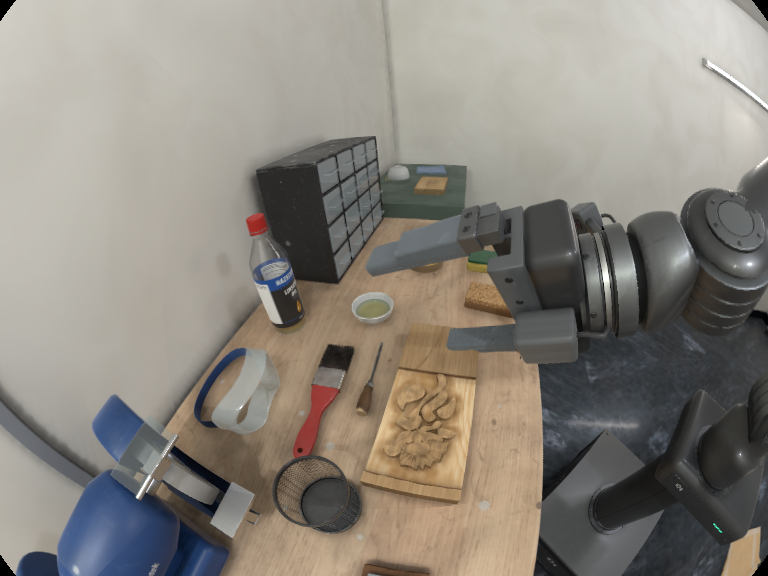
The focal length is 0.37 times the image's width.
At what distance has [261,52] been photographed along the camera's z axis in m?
0.47

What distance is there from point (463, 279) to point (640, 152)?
1740 mm

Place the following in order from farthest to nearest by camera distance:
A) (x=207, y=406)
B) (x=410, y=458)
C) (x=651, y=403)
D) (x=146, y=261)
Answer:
1. (x=651, y=403)
2. (x=207, y=406)
3. (x=146, y=261)
4. (x=410, y=458)

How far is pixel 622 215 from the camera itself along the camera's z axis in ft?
4.61

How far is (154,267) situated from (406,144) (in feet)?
5.33

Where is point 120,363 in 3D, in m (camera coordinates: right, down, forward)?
(-0.423, 0.121, 0.300)

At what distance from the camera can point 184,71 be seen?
12.28 inches

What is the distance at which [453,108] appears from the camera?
140.6cm

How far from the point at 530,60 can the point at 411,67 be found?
0.71 metres

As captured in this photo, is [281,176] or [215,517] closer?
[215,517]

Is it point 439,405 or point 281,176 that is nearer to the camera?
point 439,405

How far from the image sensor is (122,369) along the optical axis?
30.3cm

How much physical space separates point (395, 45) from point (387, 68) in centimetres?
16.4

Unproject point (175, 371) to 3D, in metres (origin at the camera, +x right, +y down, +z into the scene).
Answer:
(-0.394, 0.158, 0.415)

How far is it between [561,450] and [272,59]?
1.82 meters

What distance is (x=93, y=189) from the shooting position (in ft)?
0.75

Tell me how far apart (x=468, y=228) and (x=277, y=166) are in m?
0.53

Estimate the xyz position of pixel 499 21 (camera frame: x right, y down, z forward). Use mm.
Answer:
(651, -1501, 981)

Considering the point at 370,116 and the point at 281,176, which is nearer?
the point at 281,176

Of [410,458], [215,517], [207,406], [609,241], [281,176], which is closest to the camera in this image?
[609,241]

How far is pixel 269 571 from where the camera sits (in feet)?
0.66

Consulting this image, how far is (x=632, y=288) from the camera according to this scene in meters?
0.10

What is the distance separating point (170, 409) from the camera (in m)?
0.40
